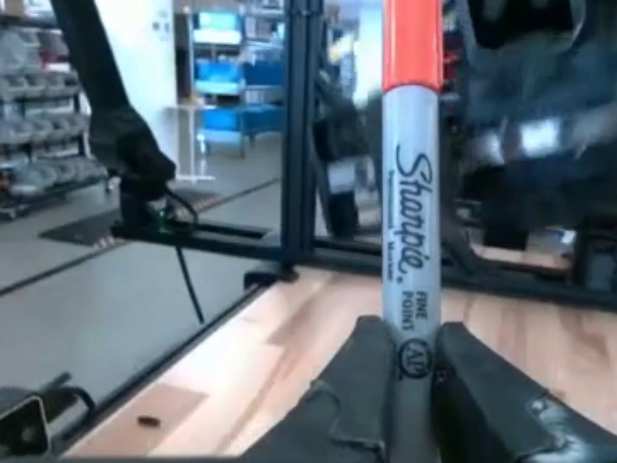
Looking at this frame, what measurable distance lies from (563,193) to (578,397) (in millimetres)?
293

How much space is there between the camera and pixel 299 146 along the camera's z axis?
2.226ft

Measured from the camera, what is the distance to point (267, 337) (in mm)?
531

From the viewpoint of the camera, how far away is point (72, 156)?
4.165 m

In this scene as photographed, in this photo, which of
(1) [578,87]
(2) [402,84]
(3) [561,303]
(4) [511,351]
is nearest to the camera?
(2) [402,84]

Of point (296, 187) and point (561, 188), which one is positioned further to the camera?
point (296, 187)

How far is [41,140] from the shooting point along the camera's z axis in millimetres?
3965

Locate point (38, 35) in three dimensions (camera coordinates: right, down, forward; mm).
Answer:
(-1762, -1288, 3867)

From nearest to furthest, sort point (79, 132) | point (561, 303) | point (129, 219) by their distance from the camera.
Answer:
point (561, 303) < point (129, 219) < point (79, 132)

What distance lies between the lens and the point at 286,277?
67.7 centimetres

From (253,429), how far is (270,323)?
0.176 m

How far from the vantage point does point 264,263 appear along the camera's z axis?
0.719 meters

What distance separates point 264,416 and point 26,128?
398.8cm

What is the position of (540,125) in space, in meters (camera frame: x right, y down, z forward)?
(0.087, -0.039, 0.200)

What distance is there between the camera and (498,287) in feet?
2.101

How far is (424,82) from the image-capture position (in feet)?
0.343

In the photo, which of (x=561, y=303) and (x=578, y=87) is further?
(x=561, y=303)

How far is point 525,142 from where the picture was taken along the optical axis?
20.3 centimetres

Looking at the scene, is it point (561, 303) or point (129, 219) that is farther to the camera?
point (129, 219)

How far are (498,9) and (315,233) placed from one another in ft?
1.845

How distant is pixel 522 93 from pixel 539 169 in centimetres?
3.0

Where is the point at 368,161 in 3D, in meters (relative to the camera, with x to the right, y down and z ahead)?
(0.026, -0.029, 0.233)

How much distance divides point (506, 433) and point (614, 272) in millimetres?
633
